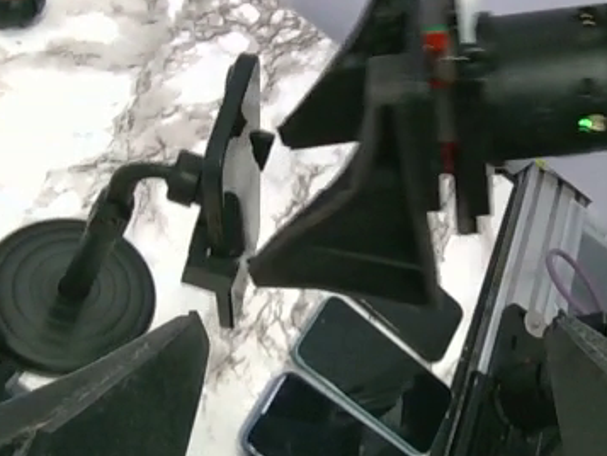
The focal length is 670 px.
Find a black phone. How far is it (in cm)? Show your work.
Location: (340, 347)
Endpoints: (310, 323), (442, 421)
Size in the image = √((442 - 310)² + (421 - 323)²) = 164 px
Real size ≈ 14.6 cm
Distance from the camera = focal length · real size / size in the image = 670 · 14.6 / 164 = 59.6 cm
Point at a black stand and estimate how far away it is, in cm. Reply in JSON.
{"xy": [65, 285], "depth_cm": 43.0}
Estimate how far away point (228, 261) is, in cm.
30.0
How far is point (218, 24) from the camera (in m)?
0.625
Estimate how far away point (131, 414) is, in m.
0.111
